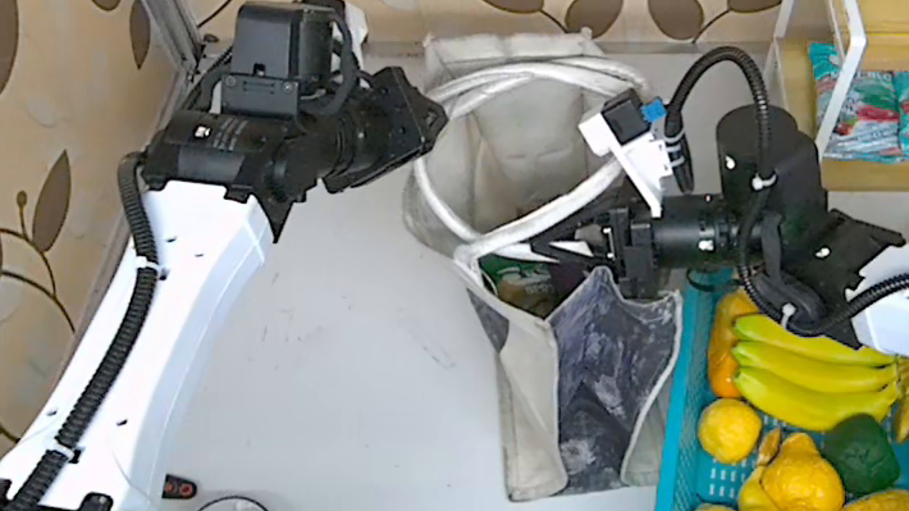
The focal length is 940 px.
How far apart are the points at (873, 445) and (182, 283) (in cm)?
61.3
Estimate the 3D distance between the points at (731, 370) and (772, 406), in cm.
4.9
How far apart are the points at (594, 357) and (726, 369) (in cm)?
15.5
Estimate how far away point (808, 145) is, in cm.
64.3
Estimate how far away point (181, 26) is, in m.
1.22
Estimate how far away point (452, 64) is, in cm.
86.9
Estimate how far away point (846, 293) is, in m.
0.62
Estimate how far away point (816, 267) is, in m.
0.65
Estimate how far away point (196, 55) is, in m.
1.26
